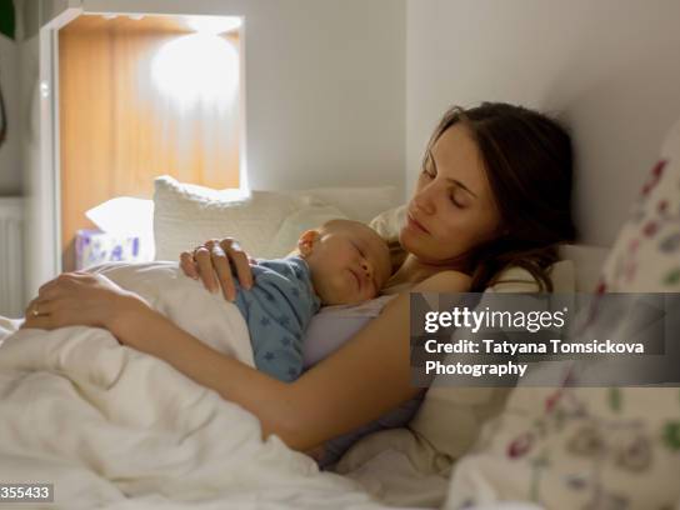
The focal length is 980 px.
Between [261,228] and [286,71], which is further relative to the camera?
[286,71]

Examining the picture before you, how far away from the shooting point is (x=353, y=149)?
3184 millimetres

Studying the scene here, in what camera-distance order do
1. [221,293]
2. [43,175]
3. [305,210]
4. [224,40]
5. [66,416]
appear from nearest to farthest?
[66,416] < [221,293] < [305,210] < [43,175] < [224,40]

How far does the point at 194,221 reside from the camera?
8.89 ft

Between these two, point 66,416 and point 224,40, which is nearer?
point 66,416

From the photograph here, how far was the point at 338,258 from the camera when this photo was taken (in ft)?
5.30

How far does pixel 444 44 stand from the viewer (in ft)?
8.81

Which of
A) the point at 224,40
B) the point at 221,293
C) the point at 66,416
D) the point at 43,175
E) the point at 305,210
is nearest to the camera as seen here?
the point at 66,416

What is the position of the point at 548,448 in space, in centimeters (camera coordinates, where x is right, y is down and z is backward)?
(19, 18, -91)

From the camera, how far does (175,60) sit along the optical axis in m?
3.71

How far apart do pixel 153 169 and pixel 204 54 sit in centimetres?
47

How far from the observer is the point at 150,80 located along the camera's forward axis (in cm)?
372

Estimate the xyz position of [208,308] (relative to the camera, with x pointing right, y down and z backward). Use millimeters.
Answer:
(-193, 78, -1443)

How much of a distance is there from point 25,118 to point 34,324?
7.74 feet

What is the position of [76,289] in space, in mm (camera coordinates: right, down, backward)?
(-379, 50, -1420)

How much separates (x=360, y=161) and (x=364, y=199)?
38 cm

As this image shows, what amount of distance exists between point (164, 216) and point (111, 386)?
1513mm

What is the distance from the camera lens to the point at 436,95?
2771mm

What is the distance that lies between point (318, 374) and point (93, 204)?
2.52 meters

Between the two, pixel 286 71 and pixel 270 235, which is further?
pixel 286 71

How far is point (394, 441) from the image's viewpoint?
57.7 inches

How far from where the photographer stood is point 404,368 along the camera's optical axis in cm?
141

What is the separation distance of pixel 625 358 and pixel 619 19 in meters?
0.77
